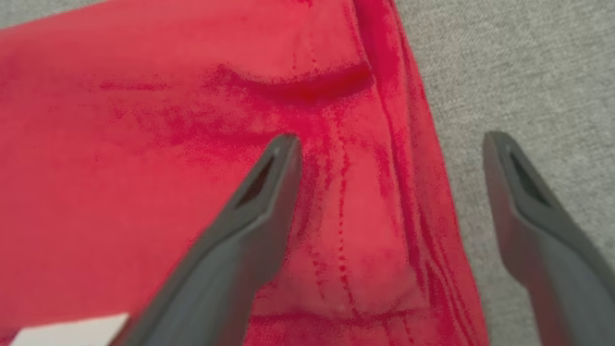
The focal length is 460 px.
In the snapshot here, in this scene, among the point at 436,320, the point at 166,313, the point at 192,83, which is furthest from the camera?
the point at 192,83

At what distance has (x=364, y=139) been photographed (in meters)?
0.105

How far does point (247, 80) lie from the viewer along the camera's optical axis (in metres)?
0.116

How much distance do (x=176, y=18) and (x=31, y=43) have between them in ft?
0.150

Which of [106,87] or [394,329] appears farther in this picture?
[106,87]

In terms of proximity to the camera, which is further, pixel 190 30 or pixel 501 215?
pixel 190 30

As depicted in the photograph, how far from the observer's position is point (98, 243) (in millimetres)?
126

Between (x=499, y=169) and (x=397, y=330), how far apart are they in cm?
4.0

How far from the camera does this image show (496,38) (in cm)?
11.5

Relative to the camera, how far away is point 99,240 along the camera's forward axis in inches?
4.96

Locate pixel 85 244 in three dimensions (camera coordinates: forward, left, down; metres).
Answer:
(0.127, 0.055, 0.018)

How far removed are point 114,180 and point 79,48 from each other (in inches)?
1.54

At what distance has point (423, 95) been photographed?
0.375 feet

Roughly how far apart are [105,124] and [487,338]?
112mm

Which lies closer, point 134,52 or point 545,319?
point 545,319

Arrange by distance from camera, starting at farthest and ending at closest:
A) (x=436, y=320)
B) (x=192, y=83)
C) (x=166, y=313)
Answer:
(x=192, y=83), (x=436, y=320), (x=166, y=313)

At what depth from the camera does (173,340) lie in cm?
6.8

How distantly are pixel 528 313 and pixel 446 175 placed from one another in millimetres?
35

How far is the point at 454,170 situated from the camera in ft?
0.362

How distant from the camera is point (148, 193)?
126 mm

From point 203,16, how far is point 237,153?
0.040 meters

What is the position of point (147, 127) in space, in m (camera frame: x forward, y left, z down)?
(0.129, 0.042, -0.013)

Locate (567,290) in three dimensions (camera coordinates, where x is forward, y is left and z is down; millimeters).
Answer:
(68, -40, 18)
